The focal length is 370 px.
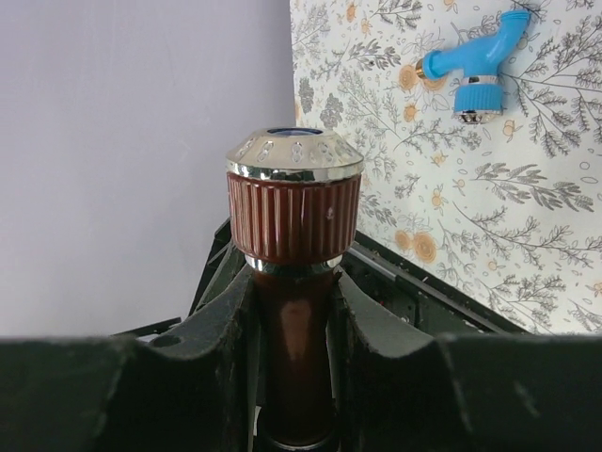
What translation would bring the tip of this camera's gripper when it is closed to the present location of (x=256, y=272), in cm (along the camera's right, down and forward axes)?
(-1.1, -0.4, -3.7)

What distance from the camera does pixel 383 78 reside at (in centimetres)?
45.6

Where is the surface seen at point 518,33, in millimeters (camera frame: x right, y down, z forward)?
(171, -151, 285)

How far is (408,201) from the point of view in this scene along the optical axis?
462 mm

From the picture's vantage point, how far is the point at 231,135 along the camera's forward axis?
0.722 meters

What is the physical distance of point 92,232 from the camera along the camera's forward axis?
2.190ft

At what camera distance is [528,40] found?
291mm

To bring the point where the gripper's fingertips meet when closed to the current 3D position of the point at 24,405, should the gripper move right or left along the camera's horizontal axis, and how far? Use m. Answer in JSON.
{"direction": "left", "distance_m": 0.021}

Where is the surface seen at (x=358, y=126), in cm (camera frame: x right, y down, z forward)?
(8.5, -14.3, 52.5)

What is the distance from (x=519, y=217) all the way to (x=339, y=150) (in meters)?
0.297

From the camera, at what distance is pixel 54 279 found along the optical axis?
66.5 centimetres

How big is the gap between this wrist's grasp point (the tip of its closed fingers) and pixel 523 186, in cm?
26.8

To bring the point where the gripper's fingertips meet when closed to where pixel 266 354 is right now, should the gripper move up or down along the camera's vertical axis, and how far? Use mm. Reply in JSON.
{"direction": "down", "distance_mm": 22}

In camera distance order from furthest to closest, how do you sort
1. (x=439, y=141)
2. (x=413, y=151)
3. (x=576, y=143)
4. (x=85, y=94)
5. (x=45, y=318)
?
(x=45, y=318) > (x=85, y=94) > (x=413, y=151) > (x=439, y=141) > (x=576, y=143)

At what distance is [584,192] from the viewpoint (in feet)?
0.912

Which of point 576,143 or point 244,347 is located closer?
point 244,347

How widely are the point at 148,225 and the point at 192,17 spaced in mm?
381

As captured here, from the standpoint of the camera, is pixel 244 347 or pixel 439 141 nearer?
pixel 244 347

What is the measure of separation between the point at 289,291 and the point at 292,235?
19mm

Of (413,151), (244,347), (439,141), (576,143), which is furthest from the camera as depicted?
(413,151)

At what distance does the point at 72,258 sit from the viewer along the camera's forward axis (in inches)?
26.29

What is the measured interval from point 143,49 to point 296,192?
64.8cm

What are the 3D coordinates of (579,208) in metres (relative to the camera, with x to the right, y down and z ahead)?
(0.218, -0.015, 0.283)

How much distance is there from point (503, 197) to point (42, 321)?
0.777m

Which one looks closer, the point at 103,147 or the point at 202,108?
the point at 103,147

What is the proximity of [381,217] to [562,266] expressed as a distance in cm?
24.6

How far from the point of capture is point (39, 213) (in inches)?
24.55
